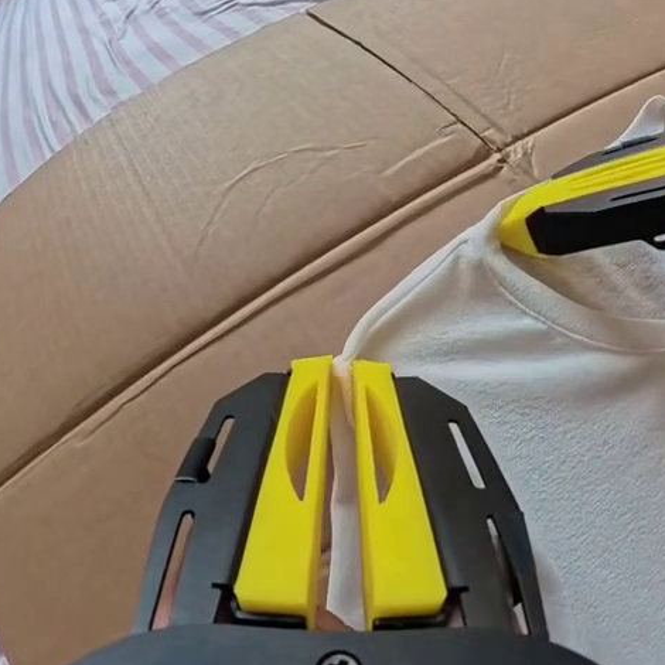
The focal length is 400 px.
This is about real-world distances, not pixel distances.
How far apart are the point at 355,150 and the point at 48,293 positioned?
31.1 centimetres

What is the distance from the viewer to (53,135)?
44.3cm

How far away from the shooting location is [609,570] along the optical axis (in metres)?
0.196

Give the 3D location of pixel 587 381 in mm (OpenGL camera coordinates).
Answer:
(175, -31, -239)

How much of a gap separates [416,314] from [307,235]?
10.4cm

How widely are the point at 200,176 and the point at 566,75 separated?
40.1 centimetres

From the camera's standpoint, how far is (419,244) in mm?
293

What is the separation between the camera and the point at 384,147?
0.324m

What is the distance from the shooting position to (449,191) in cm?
30.5

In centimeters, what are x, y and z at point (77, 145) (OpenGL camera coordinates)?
(-29.8, 22.6, -38.4)

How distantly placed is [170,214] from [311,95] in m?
0.179

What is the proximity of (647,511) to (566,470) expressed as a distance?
0.244 feet

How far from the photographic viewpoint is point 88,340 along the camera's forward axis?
299 mm

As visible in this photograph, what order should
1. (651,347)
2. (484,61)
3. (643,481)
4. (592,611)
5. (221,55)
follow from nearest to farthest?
(592,611) → (643,481) → (651,347) → (484,61) → (221,55)

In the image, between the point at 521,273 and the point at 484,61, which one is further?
the point at 484,61

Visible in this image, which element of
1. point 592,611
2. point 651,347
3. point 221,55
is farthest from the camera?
point 221,55

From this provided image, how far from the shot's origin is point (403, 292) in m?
0.279

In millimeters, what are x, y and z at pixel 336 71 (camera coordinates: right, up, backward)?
(4, 270, -364)

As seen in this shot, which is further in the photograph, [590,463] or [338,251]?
[338,251]

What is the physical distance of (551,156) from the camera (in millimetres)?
309

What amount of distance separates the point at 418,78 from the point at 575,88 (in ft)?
0.568

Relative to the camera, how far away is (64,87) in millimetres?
488

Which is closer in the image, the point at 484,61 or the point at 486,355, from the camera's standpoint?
the point at 486,355
